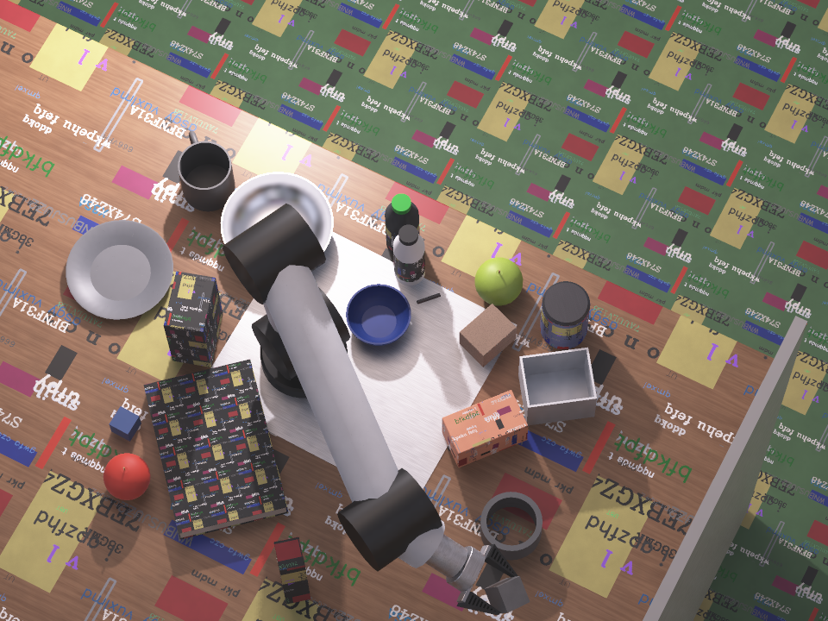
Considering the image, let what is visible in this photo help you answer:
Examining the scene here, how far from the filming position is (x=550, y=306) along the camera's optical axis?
14.380 feet

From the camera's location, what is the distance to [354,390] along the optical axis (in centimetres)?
412.0

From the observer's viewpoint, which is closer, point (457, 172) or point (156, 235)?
point (156, 235)

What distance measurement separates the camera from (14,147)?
4.614 m

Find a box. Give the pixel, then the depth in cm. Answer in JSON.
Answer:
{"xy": [193, 319], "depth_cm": 433.6}

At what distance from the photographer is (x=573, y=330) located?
4.399 metres

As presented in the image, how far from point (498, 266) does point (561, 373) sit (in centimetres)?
19.3

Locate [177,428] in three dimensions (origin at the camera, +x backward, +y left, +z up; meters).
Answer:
(-4.401, 0.364, -0.181)

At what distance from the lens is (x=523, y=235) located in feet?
17.655

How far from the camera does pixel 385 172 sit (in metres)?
5.432

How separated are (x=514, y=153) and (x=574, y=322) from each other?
1116 millimetres

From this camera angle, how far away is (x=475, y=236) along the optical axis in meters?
4.547

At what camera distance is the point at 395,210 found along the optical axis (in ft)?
14.421

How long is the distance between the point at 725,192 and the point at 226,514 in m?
1.473

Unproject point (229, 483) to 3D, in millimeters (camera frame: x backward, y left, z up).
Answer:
(-4367, 281, -264)

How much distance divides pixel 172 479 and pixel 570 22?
1.581 meters

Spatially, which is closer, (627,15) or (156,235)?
(156,235)
